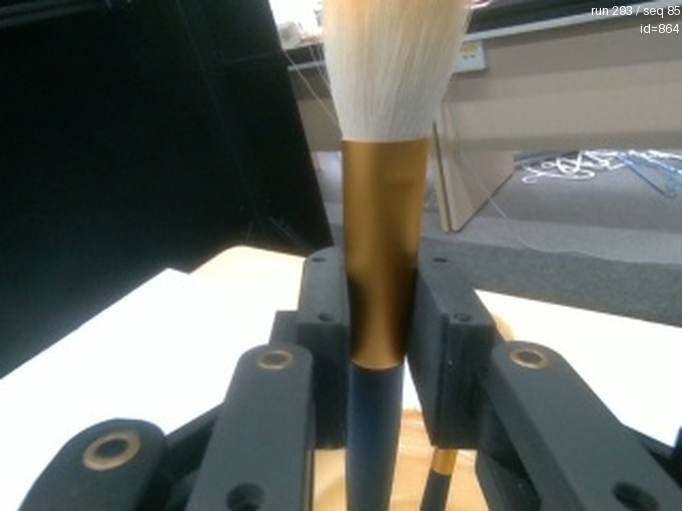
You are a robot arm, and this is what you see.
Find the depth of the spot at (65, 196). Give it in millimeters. 1094
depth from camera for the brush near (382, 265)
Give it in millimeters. 92
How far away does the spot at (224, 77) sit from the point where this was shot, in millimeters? 1261
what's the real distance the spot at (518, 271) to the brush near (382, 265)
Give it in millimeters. 1472
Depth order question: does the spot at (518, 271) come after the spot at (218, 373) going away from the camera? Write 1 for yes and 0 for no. 1
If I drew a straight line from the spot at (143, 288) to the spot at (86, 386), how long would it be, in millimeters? 153
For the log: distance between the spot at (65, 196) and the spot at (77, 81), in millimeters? 279
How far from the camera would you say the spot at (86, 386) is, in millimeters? 396
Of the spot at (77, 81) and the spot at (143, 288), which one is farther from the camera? spot at (77, 81)
